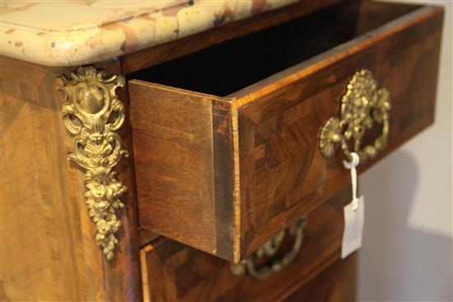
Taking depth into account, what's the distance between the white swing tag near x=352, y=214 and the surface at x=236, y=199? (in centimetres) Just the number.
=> 24.9
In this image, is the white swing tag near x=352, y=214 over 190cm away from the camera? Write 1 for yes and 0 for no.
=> 0
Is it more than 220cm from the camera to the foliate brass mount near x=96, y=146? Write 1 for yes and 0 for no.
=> 0
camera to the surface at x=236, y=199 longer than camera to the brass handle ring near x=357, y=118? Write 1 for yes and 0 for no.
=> 0
